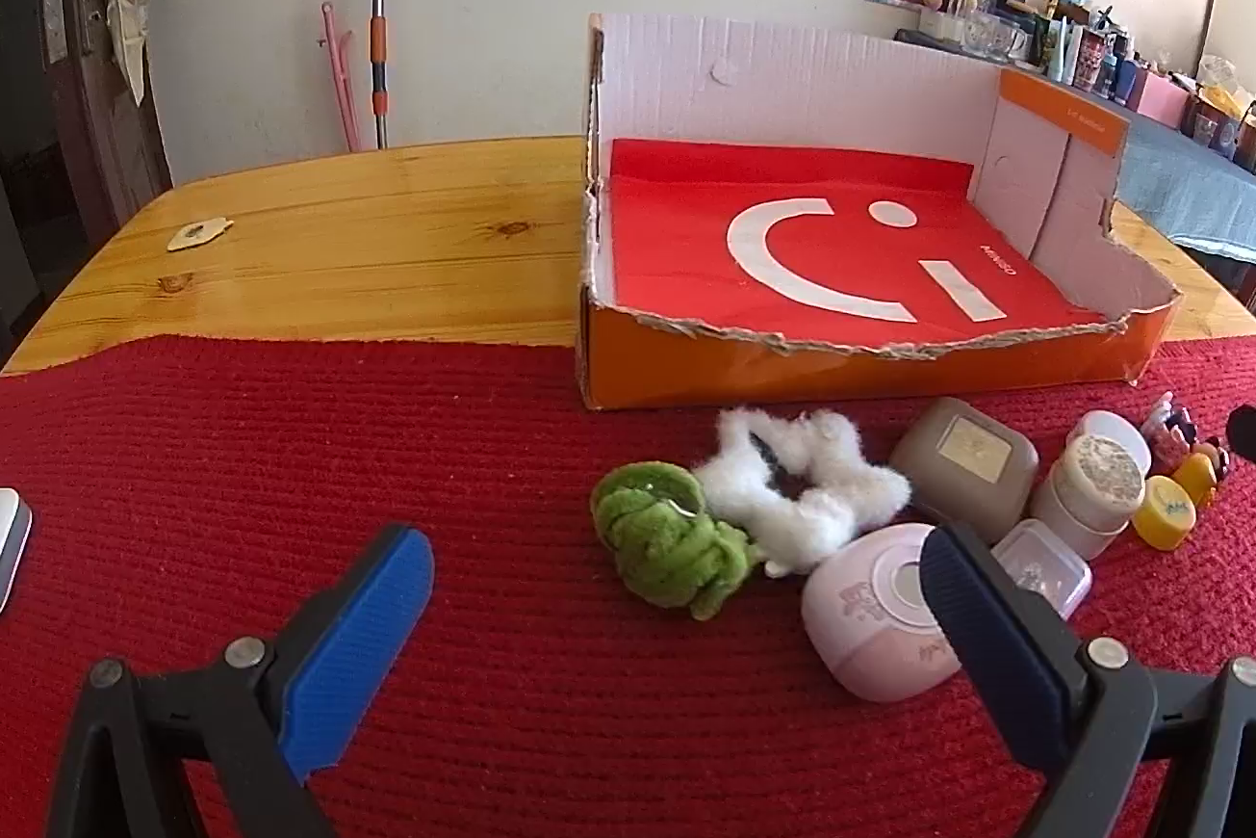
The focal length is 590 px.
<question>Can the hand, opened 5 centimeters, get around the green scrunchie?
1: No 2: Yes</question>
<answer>2</answer>
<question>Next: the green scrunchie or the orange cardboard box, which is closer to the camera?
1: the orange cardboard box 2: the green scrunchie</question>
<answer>2</answer>
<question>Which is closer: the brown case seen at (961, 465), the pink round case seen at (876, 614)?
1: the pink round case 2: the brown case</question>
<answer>1</answer>
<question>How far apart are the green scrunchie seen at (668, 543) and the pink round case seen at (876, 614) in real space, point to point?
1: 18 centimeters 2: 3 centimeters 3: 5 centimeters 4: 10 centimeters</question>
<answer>3</answer>
